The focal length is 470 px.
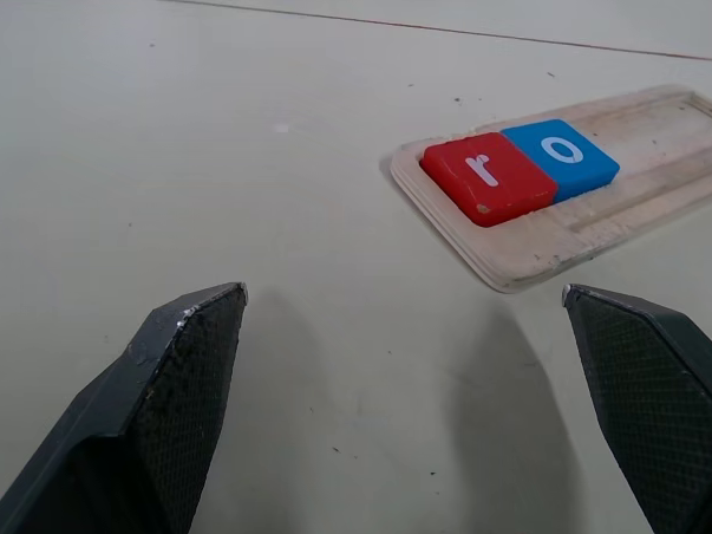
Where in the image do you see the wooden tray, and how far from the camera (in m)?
(647, 194), 0.159 m

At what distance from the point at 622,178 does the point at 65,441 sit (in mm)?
176

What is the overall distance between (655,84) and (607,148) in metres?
0.079

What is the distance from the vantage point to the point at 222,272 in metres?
0.117

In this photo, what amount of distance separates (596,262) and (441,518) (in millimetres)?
87

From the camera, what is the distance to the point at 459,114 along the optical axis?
0.578ft

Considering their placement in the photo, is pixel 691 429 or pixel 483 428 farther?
pixel 483 428

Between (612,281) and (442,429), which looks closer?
(442,429)

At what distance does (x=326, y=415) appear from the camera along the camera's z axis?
9.6cm

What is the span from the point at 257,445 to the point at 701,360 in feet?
0.249

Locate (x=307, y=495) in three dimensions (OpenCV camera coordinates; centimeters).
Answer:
(-0.9, 4.3, 8.6)

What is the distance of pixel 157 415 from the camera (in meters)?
0.063

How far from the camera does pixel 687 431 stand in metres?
0.063

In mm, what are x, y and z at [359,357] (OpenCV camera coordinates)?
(1, 21, 106)

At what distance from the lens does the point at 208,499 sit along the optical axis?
0.271 feet

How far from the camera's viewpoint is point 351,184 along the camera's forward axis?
0.470 feet

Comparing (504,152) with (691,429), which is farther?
(504,152)

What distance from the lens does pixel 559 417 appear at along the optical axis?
10.1 cm
